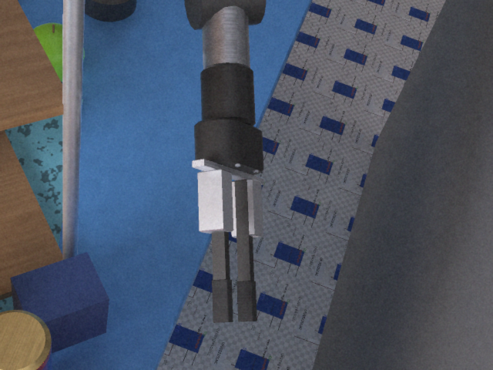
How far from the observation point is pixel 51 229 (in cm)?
77.2

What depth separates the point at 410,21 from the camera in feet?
8.20

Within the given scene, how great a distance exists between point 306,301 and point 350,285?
0.24 metres

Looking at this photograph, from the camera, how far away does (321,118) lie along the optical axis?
2172mm

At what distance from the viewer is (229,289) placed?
0.64 m

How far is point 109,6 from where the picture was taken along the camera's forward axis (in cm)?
94.1

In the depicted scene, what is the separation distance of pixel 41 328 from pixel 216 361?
45.36 inches

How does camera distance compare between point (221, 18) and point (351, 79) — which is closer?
point (221, 18)

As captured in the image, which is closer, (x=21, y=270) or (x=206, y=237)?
(x=21, y=270)

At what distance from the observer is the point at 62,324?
661 mm

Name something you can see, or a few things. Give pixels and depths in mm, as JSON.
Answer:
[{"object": "block", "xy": [65, 300], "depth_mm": 659}]

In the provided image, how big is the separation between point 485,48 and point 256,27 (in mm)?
333

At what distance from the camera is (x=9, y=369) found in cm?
54.3

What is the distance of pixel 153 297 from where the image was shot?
750mm

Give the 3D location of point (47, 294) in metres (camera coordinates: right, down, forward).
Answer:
(-0.167, 0.092, 0.659)

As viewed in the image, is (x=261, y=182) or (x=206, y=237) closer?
(x=261, y=182)

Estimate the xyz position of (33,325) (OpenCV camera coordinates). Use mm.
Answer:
(-154, 101, 566)

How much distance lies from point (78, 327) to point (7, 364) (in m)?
0.14
